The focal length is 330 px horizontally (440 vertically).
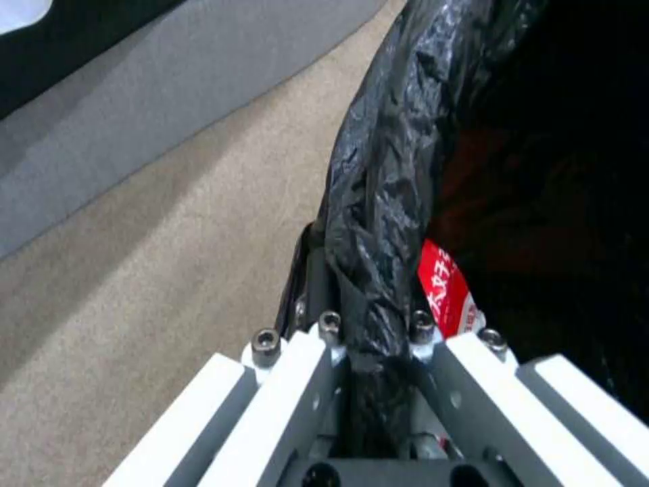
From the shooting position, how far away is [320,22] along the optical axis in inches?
25.56

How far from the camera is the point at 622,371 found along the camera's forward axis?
0.670 feet

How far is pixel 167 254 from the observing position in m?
0.490

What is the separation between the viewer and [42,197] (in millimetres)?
435

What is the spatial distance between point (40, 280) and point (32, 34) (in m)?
0.280

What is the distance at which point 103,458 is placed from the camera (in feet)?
1.249

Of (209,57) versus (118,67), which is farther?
(209,57)

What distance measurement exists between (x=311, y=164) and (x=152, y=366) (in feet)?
1.151

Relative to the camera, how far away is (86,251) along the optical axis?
471mm

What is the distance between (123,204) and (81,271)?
0.094m

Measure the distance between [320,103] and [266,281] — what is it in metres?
0.316

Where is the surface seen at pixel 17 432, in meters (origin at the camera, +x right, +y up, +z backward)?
(-0.353, -0.163, -0.378)

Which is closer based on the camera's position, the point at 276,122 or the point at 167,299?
the point at 167,299

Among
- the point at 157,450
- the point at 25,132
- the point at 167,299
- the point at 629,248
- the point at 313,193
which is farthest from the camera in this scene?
the point at 313,193

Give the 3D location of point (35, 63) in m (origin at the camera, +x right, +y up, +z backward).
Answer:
(-0.265, 0.124, -0.300)

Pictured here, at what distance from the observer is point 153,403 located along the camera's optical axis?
412 mm

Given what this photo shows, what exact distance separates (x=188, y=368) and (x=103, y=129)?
0.267m

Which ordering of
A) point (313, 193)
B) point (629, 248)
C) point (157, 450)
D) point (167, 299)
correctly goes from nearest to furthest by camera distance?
point (157, 450) → point (629, 248) → point (167, 299) → point (313, 193)

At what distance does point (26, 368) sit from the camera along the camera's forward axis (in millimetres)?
404

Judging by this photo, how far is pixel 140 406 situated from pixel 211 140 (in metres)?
0.340

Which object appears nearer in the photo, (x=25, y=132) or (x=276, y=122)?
(x=25, y=132)

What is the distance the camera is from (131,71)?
16.78 inches

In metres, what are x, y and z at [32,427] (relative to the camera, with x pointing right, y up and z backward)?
(-0.340, -0.160, -0.381)
